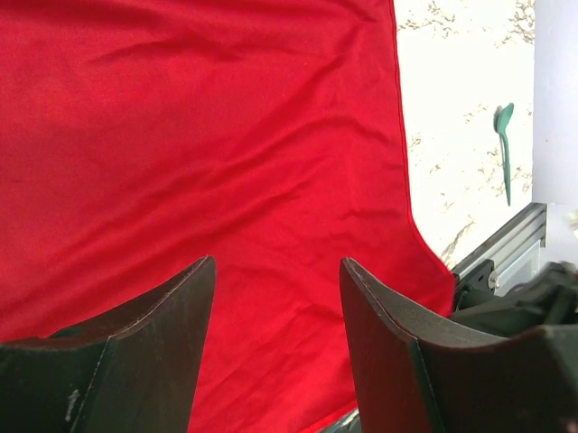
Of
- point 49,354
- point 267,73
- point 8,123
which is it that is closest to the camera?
point 49,354

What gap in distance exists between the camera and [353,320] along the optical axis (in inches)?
4.64

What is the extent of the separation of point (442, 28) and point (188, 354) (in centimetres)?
44.4

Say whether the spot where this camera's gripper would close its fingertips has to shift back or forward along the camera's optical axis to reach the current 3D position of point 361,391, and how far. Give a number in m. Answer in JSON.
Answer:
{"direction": "back", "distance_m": 0.043}

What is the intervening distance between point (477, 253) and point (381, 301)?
524 millimetres

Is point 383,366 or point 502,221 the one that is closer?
point 383,366

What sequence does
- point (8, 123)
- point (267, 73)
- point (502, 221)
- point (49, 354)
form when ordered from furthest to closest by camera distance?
point (502, 221), point (267, 73), point (8, 123), point (49, 354)

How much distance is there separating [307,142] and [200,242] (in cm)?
12.7

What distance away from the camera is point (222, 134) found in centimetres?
26.4

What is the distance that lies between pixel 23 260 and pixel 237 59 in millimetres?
192

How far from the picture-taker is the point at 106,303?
9.26 inches

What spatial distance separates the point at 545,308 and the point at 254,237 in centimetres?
26.7

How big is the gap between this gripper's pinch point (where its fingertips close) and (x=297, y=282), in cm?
19.0

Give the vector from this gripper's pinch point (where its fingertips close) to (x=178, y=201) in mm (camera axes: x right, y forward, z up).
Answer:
(-75, 104, 33)

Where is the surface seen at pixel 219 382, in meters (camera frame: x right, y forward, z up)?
(-0.062, 0.300, -0.138)

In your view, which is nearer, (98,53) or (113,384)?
(113,384)

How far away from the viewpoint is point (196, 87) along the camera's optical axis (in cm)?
24.7

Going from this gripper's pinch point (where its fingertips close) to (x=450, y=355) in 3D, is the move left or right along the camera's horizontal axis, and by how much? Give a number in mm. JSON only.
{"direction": "right", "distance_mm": 27}

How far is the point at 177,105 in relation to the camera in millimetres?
241

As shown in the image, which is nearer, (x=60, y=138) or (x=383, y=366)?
(x=383, y=366)

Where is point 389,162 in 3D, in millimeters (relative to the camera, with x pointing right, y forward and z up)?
(107, 385, 63)

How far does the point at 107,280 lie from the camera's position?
0.766ft

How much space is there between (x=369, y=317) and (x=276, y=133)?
22.4 cm

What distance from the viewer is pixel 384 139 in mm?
374

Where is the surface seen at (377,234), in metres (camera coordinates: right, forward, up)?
(0.095, 0.394, -0.016)

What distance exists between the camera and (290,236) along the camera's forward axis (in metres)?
0.319

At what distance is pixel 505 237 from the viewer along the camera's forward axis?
0.596m
